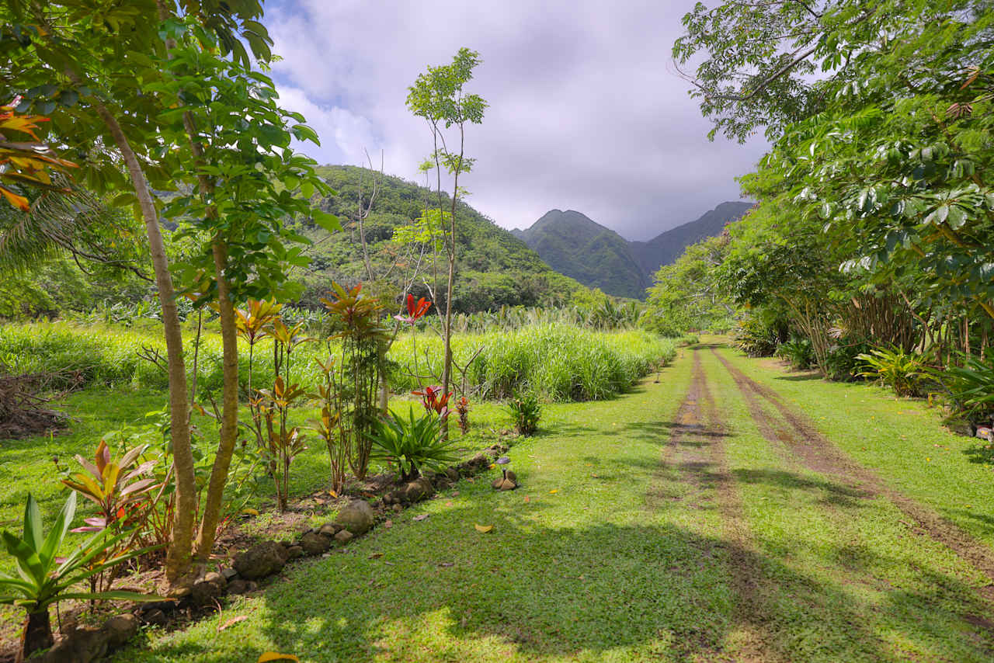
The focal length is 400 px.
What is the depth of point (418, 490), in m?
3.164
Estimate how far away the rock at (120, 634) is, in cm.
154.1
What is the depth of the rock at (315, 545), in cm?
236.0
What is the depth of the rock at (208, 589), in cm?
182.6
